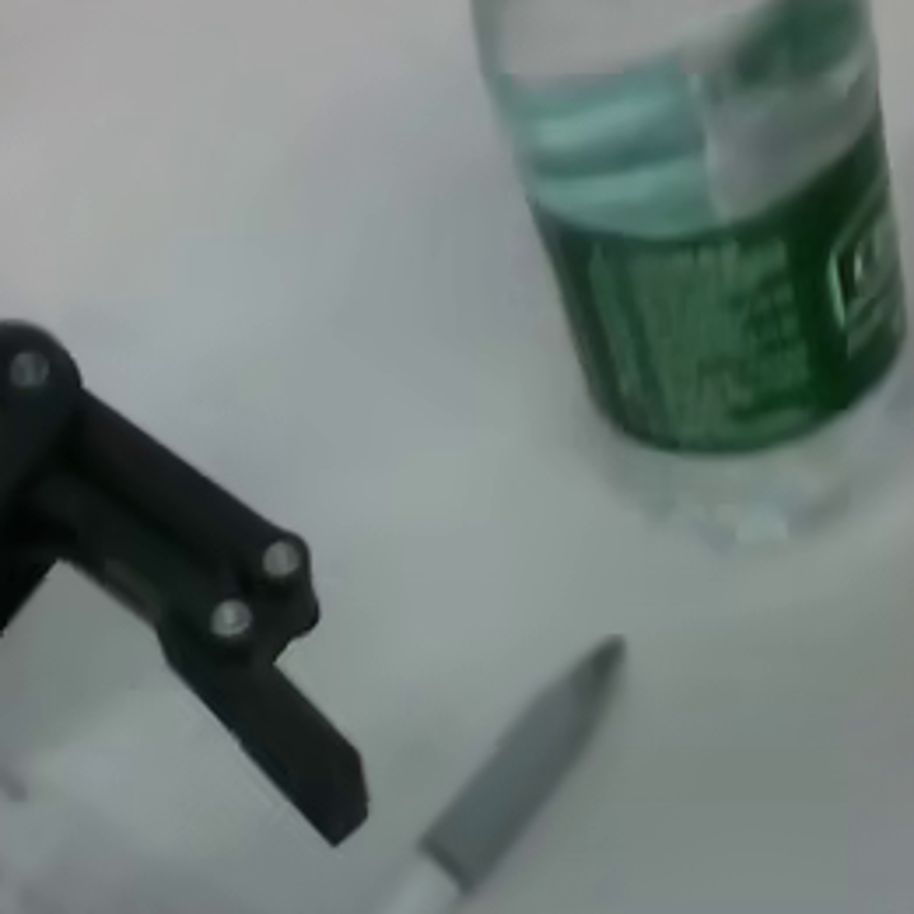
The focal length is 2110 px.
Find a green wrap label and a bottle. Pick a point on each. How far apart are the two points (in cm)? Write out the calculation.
Green wrap label: at (737, 337), depth ≈ 34.8 cm
Bottle: at (674, 22), depth ≈ 31.0 cm
Offset across the image ≈ 4.2 cm
Depth offset = 34.8 - 31.0 = 3.8 cm
Distance = √(offset across the image² + depth offset²) = √(4.2² + 3.8²) = 5.7 cm
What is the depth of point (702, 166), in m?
0.33
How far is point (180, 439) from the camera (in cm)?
45.8
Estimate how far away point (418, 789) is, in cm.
38.4
